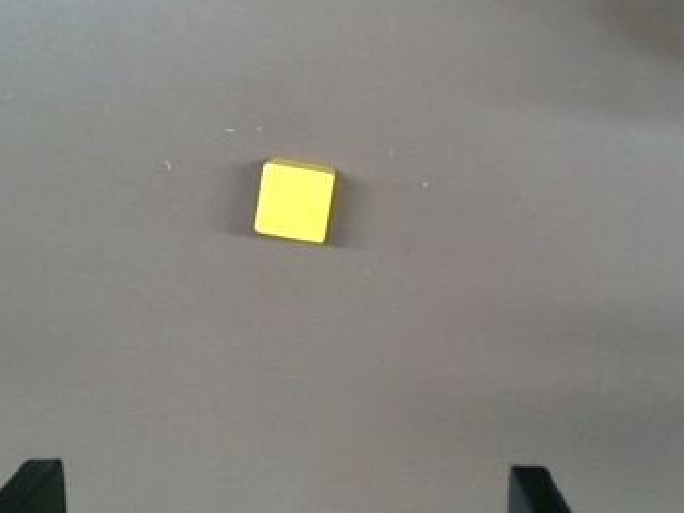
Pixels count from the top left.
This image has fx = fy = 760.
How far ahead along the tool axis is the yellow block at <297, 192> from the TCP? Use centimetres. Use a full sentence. The yellow block at <297, 192> lies ahead of the gripper tips, along the gripper axis, by 36.1 centimetres.
